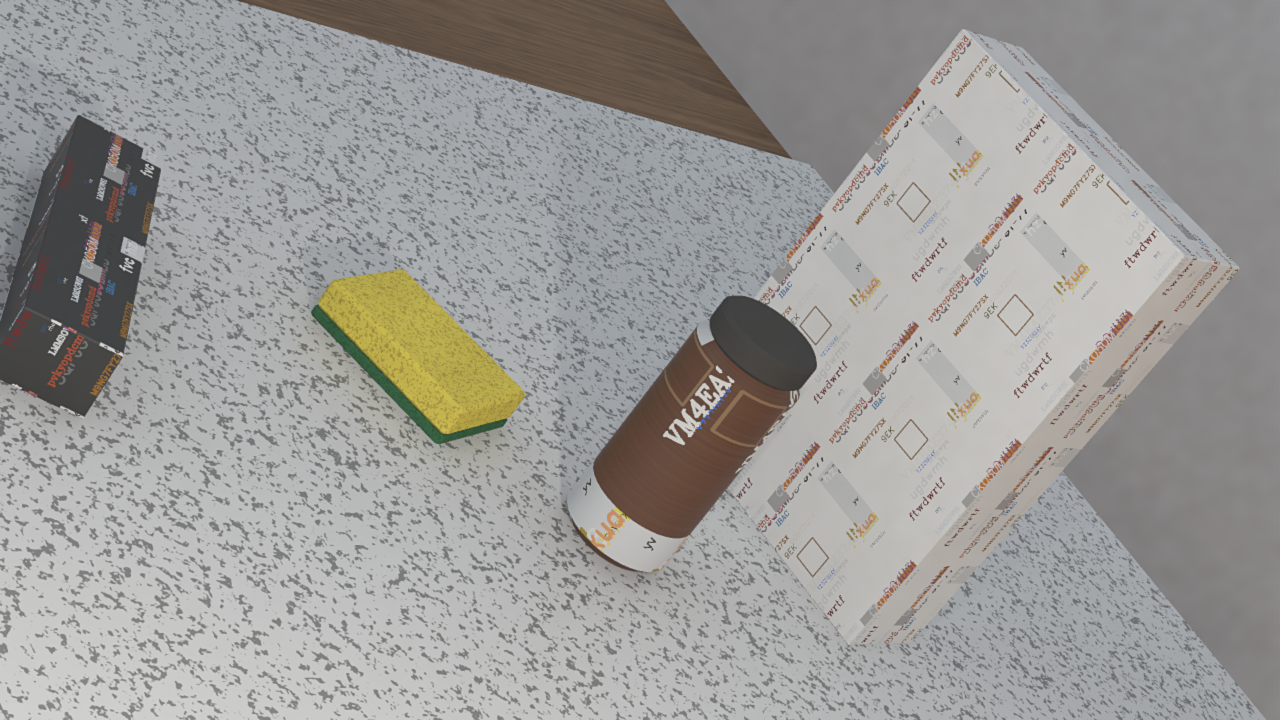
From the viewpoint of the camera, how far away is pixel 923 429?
1.26 meters

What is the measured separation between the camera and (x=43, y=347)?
1014 millimetres

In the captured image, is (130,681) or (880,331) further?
(880,331)

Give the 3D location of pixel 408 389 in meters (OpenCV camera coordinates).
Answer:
(-0.115, 0.015, 1.198)

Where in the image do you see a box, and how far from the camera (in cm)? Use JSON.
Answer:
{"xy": [79, 268], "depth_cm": 105.2}

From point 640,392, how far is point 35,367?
0.44m

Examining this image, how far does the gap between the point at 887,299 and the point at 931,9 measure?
298.9 cm

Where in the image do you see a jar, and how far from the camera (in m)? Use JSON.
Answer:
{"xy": [691, 434], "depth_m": 1.165}

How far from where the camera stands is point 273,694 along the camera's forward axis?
966 millimetres

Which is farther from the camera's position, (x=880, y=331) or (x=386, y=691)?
(x=880, y=331)

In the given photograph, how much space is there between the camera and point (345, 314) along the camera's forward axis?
1.21m

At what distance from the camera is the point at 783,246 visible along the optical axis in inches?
66.71

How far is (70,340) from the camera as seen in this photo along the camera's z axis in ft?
3.32

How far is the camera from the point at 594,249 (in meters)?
1.50

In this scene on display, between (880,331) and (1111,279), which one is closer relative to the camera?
(1111,279)

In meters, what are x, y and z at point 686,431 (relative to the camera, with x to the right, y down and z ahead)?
(0.023, 0.035, 1.165)

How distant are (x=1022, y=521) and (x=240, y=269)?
58.8cm

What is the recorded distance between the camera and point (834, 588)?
4.249 ft

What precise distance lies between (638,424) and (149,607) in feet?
0.99
